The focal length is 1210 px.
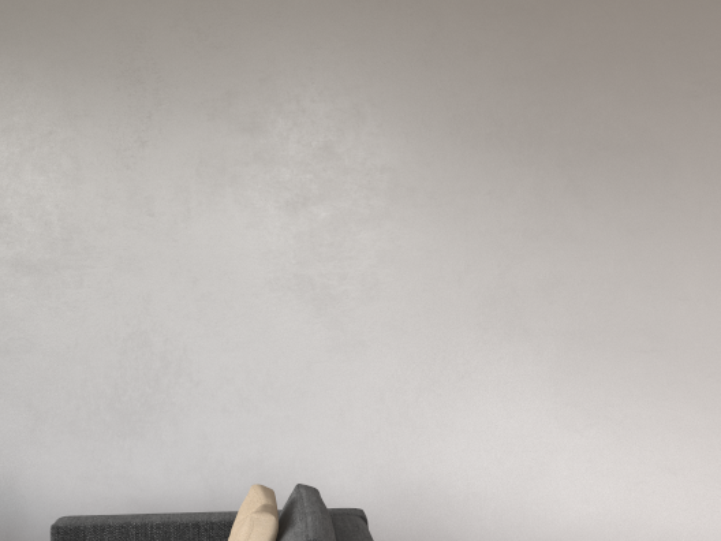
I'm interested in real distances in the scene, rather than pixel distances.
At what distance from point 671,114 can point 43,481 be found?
351 cm

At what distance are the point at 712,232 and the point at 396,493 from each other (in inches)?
77.5

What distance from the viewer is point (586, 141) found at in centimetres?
597

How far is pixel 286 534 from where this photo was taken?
3986 millimetres

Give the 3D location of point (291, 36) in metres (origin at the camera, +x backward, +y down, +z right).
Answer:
(-5.87, -1.14, -0.34)

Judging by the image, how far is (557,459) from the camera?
5.92m

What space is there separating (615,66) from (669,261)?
3.21ft

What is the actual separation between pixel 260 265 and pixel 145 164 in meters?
0.74

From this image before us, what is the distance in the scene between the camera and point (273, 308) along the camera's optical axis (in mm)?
5834

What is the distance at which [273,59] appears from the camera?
586 centimetres

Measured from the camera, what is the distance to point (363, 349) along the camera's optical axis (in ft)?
19.2

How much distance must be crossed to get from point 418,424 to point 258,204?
4.28 feet

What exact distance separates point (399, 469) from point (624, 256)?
1.49 meters

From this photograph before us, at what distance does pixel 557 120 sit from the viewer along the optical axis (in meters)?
5.96

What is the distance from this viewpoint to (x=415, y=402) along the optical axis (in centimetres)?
587

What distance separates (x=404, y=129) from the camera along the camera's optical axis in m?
5.91

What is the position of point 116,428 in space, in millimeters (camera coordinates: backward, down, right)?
(-5759, 759, -1171)

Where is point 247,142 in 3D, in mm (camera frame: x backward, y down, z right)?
(-5844, -620, -547)
